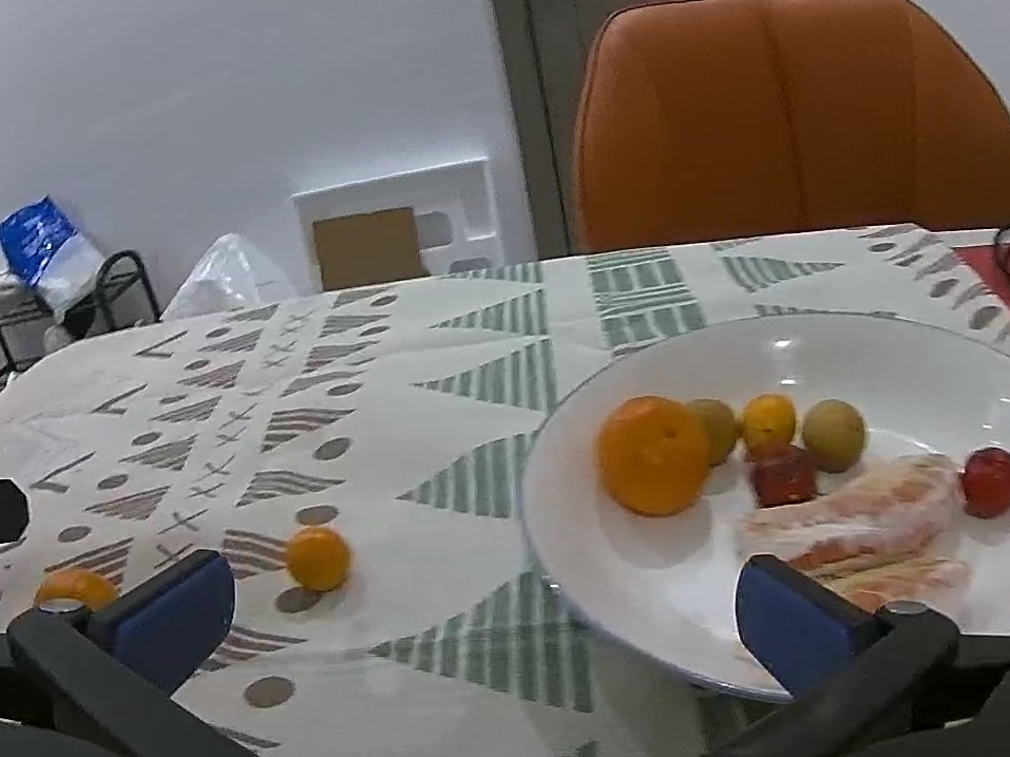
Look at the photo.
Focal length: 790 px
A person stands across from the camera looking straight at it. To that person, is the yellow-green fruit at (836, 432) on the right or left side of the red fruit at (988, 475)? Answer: Right
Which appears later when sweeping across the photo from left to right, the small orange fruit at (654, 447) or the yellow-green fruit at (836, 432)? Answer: The yellow-green fruit
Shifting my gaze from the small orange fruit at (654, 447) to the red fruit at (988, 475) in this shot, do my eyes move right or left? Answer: Right
